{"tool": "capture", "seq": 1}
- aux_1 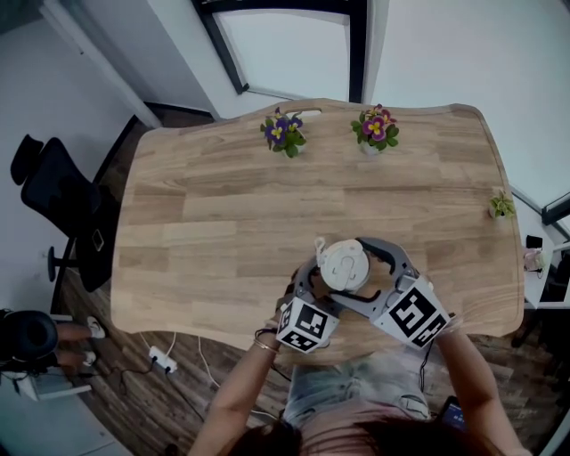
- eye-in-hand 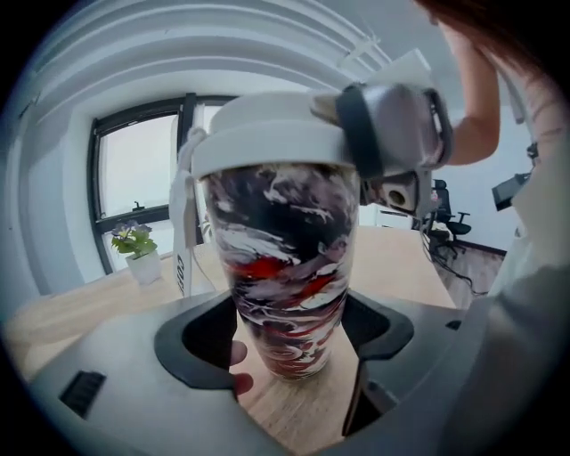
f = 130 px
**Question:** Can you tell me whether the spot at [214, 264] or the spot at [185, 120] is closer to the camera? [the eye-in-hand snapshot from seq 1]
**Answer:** spot at [214, 264]

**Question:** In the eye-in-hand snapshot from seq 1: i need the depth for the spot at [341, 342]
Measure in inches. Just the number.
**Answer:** 4.6

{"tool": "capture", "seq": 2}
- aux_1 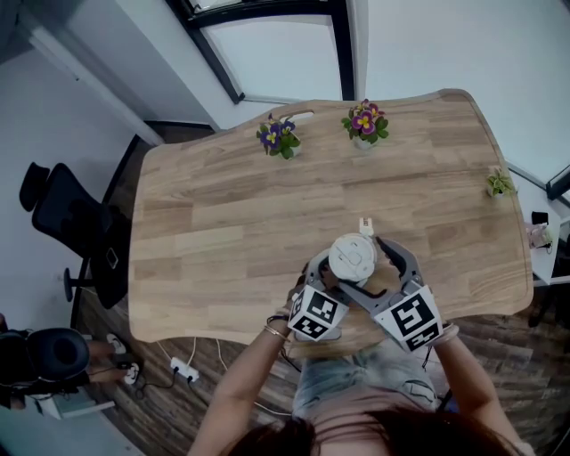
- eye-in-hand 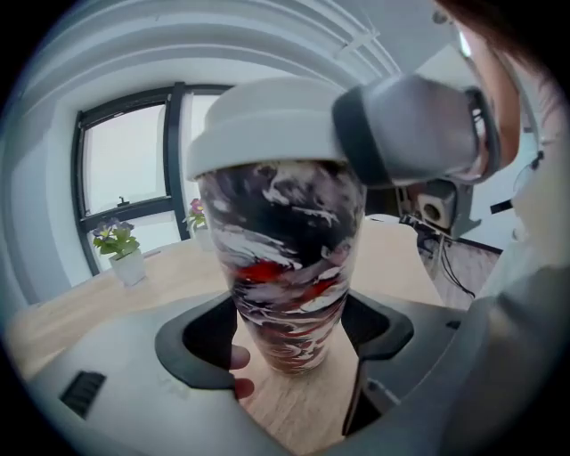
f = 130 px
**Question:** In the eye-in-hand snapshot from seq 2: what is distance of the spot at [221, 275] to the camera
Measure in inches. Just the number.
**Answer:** 9.8

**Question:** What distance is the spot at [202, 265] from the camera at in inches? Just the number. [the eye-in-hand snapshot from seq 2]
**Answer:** 11.1

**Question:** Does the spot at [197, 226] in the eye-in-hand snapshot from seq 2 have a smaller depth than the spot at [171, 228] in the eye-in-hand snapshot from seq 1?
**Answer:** Yes.

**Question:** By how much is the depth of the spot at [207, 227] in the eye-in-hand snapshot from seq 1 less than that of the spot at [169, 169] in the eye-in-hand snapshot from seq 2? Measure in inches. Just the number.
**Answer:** 12.4

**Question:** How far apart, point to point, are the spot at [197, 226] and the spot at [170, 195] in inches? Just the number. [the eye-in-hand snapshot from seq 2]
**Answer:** 27.7

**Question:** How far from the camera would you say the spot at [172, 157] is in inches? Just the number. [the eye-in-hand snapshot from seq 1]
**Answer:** 29.1

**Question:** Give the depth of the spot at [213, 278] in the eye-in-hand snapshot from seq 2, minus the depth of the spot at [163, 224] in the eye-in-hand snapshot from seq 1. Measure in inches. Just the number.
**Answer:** -21.5

